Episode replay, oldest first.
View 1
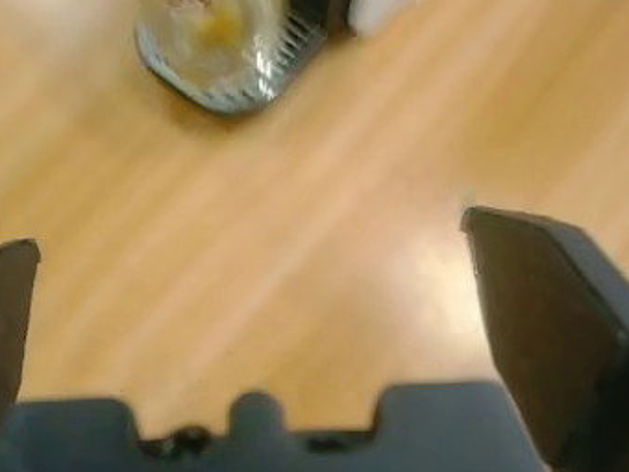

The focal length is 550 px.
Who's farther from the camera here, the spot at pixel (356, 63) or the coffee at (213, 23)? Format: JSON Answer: {"estimate": "spot at pixel (356, 63)"}
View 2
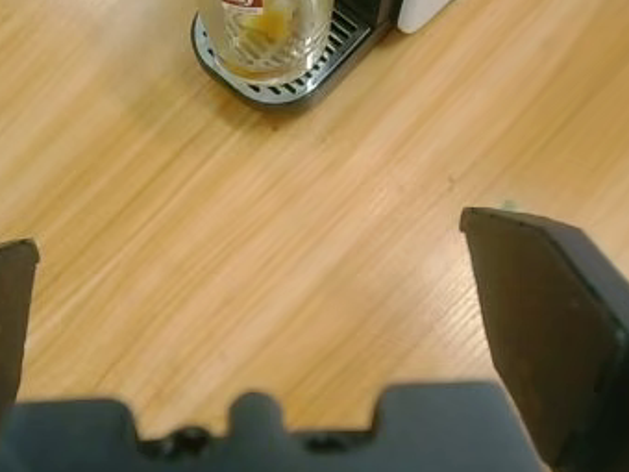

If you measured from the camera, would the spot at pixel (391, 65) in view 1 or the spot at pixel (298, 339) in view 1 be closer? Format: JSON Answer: {"estimate": "spot at pixel (298, 339) in view 1"}
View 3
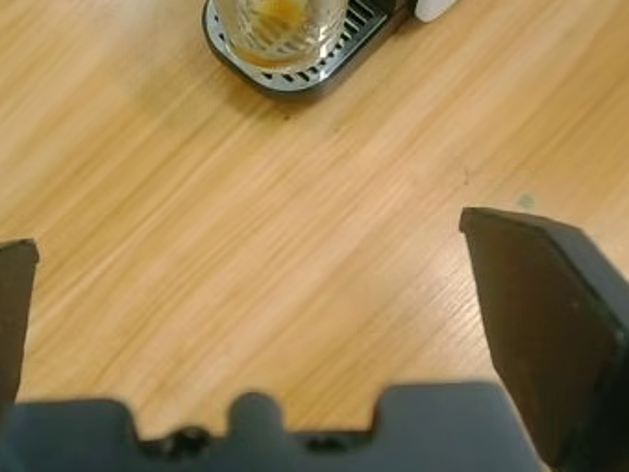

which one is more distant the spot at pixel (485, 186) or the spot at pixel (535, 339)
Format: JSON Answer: {"estimate": "spot at pixel (485, 186)"}
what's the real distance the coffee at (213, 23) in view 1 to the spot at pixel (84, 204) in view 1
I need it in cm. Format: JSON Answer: {"estimate_cm": 12.0}
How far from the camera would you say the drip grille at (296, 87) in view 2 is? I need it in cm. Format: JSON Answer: {"estimate_cm": 30.2}
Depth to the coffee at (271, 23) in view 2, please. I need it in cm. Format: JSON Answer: {"estimate_cm": 25.3}
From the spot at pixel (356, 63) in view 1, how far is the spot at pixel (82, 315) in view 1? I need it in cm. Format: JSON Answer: {"estimate_cm": 20.4}
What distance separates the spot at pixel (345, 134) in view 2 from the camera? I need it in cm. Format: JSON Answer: {"estimate_cm": 32.2}
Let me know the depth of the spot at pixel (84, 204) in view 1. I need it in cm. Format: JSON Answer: {"estimate_cm": 28.6}
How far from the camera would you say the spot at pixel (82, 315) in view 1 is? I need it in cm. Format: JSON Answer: {"estimate_cm": 26.9}
